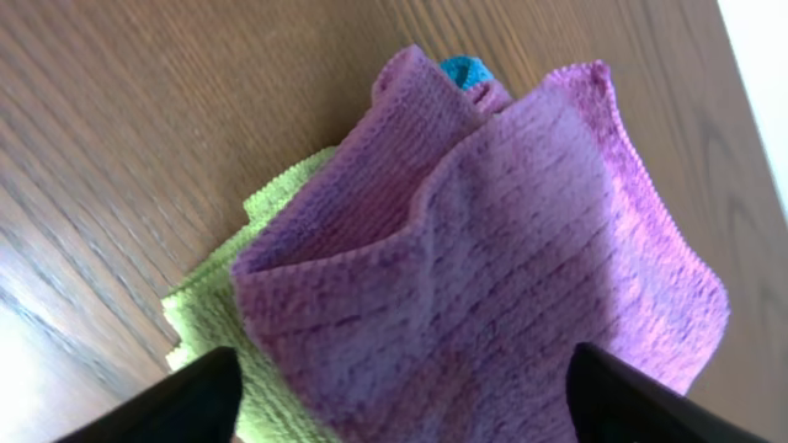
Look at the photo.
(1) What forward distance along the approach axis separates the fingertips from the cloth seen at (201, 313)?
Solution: ~3.7 cm
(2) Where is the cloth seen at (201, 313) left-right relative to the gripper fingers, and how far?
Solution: Left by 6.5 cm
